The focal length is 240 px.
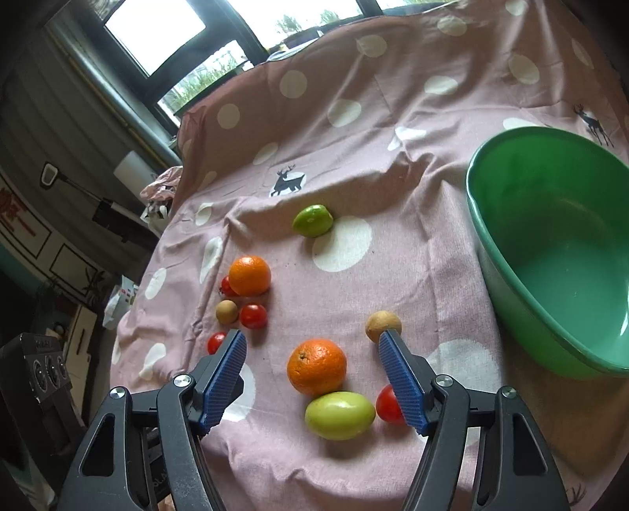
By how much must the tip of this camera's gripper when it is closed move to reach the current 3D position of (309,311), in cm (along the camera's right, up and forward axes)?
(-0.5, -0.2, 9.7)

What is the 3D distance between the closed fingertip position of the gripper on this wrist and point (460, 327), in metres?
0.09

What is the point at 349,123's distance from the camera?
37.6 cm

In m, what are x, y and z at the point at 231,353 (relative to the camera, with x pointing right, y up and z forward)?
(-0.035, -0.036, 0.095)

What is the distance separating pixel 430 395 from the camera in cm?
6.8

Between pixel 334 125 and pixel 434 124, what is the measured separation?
0.19 metres

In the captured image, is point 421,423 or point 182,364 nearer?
point 421,423

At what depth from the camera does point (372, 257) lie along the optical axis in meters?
0.23

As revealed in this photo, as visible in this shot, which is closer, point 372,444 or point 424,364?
point 424,364

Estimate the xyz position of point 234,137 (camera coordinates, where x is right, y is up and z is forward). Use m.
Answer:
(-0.201, 0.335, 0.526)

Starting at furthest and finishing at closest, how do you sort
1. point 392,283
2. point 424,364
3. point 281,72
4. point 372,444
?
point 281,72 → point 392,283 → point 372,444 → point 424,364

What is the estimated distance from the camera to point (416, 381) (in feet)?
0.24

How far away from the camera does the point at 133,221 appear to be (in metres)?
1.09

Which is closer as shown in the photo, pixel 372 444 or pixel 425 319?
pixel 372 444

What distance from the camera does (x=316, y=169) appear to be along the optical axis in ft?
1.18

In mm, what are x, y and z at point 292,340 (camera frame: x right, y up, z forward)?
(-19, -65, 216)

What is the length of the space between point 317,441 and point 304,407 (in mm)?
31

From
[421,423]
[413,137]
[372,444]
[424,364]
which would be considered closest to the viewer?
[421,423]

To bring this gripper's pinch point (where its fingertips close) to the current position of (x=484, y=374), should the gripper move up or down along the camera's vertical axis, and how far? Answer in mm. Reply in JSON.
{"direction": "down", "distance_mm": 23}

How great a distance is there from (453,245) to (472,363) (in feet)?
0.28

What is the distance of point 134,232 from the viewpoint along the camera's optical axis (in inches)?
43.69

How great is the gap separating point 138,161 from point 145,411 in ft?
4.12

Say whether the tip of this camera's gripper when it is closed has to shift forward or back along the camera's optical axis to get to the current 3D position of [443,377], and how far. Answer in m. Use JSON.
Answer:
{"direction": "back", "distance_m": 0.056}

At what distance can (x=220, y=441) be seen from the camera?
148 mm

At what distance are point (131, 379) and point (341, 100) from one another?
633 millimetres

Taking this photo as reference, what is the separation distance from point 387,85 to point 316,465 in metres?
0.54

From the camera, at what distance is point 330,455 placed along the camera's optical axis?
0.441 feet
